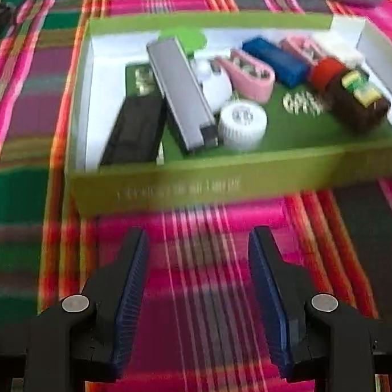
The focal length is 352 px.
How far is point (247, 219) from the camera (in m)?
0.17
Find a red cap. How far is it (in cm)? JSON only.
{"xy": [326, 74], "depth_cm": 22.4}
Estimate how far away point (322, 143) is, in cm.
21.2
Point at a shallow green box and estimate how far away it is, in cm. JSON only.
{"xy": [173, 188], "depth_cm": 16.1}
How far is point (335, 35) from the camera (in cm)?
27.1
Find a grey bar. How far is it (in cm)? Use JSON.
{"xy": [181, 95], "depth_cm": 20.2}
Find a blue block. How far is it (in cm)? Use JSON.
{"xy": [275, 58], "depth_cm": 24.7}
